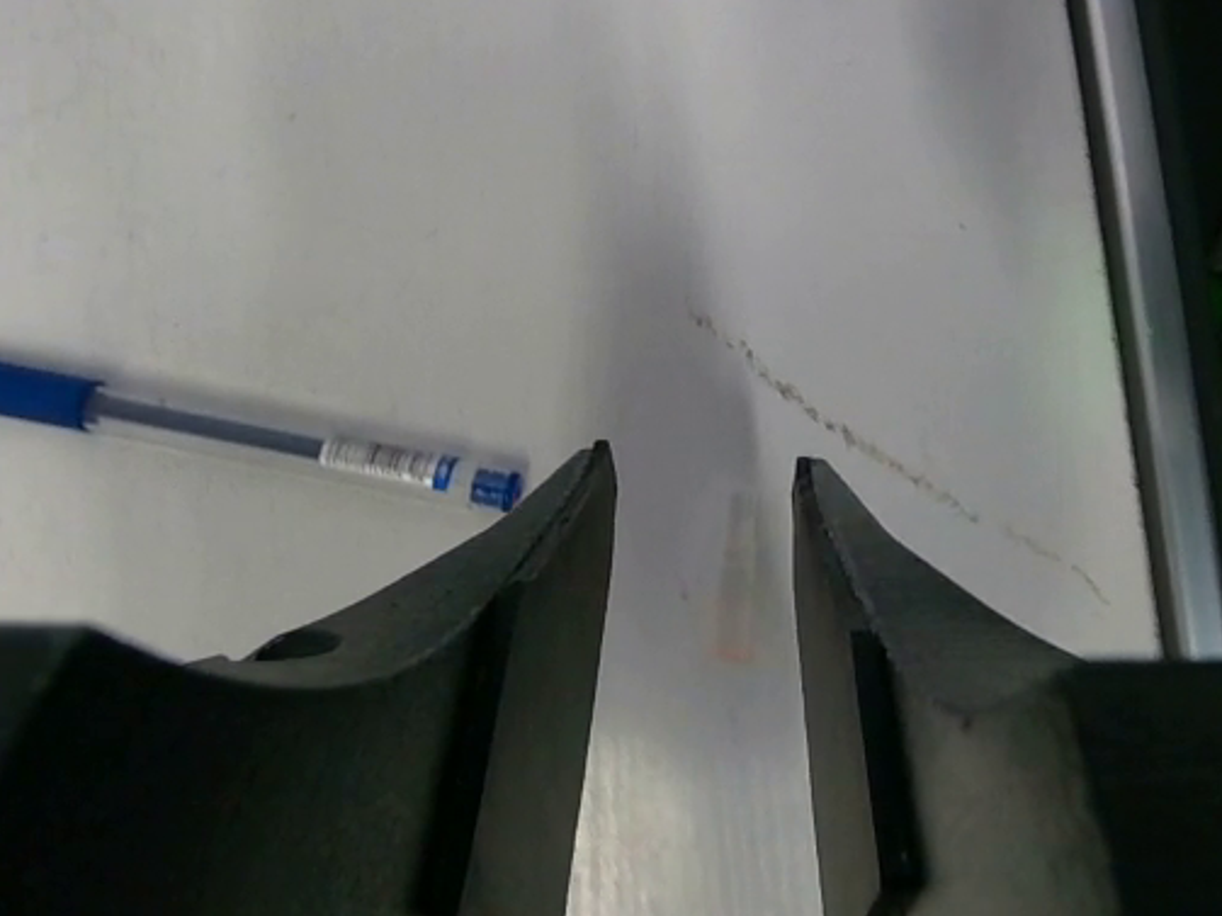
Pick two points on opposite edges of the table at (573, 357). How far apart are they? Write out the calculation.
True size ≈ 21.3 cm
Edges: (42, 357), (1116, 357)
Apparent size = 1116 - 42 = 1074 px
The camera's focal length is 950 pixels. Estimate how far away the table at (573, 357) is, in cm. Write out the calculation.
Depth = focal length · true size / apparent size = 950 · 21.3 / 1074 = 18.8 cm
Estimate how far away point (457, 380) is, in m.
0.187
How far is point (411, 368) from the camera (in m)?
0.187
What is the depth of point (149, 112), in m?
0.191
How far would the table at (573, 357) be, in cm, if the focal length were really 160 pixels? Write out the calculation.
Depth = focal length · true size / apparent size = 160 · 21.3 / 1074 = 3.2 cm
